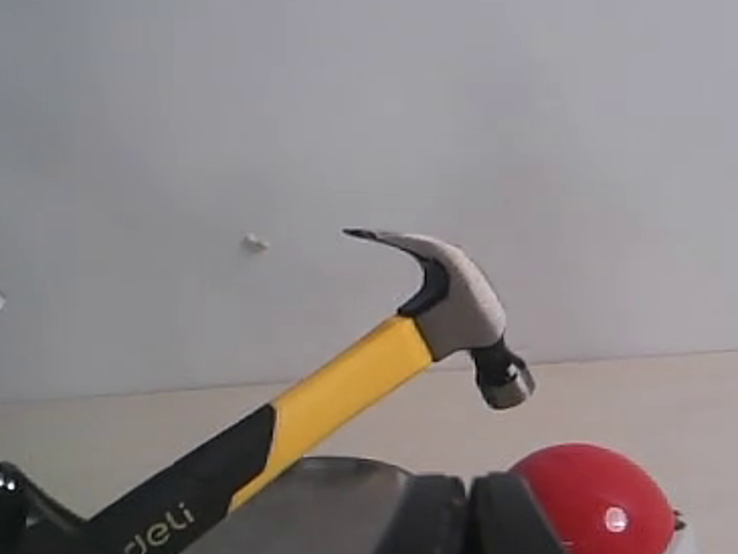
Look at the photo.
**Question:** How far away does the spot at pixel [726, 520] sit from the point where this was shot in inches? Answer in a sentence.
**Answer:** In this image, the depth of the spot at pixel [726, 520] is roughly 20.0 inches.

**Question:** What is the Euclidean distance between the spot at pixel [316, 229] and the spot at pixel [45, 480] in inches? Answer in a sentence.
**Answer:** Measured in 3D, the distance from the spot at pixel [316, 229] to the spot at pixel [45, 480] is 10.8 inches.

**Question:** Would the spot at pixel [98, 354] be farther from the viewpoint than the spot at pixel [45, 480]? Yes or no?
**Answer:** Yes.

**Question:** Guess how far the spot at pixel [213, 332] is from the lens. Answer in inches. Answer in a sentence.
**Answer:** The spot at pixel [213, 332] lies at roughly 33.2 inches from the camera.

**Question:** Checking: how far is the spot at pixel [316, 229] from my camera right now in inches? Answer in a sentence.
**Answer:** The spot at pixel [316, 229] appears at a camera distance of 30.2 inches.

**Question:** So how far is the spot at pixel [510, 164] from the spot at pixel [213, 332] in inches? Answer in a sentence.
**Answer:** The straight-line distance between the spot at pixel [510, 164] and the spot at pixel [213, 332] is 11.9 inches.

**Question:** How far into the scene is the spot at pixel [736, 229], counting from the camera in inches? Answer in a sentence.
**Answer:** Relative to the camera, the spot at pixel [736, 229] sits at a depth of 25.8 inches.

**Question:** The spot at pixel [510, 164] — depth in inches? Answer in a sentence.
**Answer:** As far as I can tell, the spot at pixel [510, 164] is 27.1 inches from the camera.

